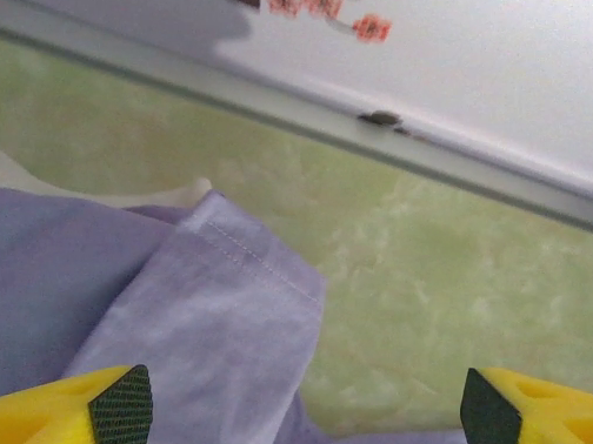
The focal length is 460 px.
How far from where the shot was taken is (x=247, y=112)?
312 millimetres

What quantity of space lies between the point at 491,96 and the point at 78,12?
0.267 meters

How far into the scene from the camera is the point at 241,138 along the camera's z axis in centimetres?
30.6

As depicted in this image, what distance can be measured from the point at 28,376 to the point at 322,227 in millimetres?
187

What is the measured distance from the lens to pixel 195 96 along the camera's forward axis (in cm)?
30.4

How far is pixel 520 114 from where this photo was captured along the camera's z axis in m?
0.302

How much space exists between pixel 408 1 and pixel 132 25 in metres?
0.172

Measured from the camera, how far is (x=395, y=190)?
0.333 meters

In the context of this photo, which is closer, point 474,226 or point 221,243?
point 221,243

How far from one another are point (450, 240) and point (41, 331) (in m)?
0.266

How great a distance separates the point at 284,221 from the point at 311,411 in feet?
0.398

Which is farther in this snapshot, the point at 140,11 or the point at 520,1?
the point at 140,11

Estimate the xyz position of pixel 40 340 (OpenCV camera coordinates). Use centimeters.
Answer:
(-10.5, 4.9, 19.0)

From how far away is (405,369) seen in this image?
1.024 feet

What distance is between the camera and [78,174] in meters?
0.270

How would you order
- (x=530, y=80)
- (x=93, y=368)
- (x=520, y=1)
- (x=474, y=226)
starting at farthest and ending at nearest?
(x=474, y=226)
(x=530, y=80)
(x=520, y=1)
(x=93, y=368)

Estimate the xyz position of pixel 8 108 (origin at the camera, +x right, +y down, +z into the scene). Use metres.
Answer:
(-0.166, -0.066, 0.266)

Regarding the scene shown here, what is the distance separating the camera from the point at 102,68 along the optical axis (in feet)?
0.957

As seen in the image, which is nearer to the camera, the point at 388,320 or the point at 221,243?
the point at 221,243

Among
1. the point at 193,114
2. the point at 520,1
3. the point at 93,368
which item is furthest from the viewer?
the point at 193,114

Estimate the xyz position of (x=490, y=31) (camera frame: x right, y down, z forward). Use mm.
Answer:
(101, -100, 238)

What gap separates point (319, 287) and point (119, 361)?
99mm

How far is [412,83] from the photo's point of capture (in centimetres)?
29.5
